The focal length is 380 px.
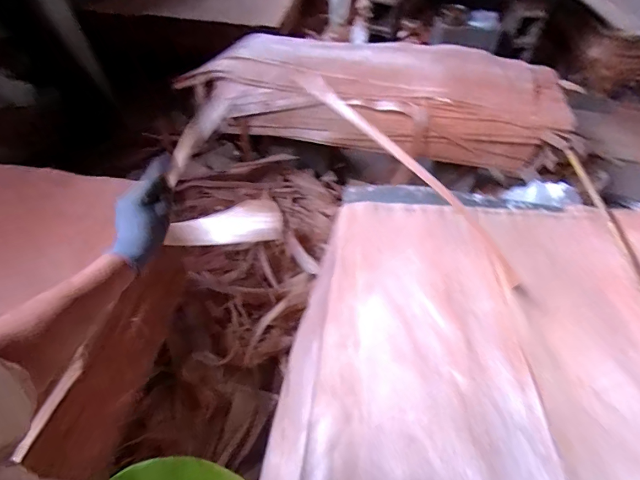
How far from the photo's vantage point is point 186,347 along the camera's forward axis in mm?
1335

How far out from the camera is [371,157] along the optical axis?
2.144 meters

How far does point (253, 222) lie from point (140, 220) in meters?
0.237

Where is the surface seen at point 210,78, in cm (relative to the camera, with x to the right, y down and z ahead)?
(-48.5, -71.3, 166.9)

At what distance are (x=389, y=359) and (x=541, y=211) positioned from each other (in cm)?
55.7

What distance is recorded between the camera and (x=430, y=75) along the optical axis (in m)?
1.653

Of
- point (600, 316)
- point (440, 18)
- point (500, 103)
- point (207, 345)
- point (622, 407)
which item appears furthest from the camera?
point (440, 18)

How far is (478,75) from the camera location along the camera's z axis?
1651 millimetres

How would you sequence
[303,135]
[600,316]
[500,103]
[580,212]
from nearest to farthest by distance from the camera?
[600,316], [580,212], [500,103], [303,135]

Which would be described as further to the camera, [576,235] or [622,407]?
[576,235]

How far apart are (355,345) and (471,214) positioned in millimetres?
428

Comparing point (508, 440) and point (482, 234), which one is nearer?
point (508, 440)

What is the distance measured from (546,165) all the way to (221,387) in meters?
2.237

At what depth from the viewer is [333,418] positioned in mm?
596

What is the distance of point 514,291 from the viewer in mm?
738

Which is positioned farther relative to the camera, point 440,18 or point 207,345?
point 440,18

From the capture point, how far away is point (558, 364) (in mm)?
656

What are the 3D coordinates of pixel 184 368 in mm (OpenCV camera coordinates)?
(-470, 445, 1310)

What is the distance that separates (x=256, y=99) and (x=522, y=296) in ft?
4.225

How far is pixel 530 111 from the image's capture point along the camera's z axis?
152.0cm

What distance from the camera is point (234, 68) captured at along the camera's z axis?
1.613m

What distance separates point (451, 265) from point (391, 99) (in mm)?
1016

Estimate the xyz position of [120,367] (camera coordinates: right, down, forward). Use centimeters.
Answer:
(-50.8, 32.6, 96.3)
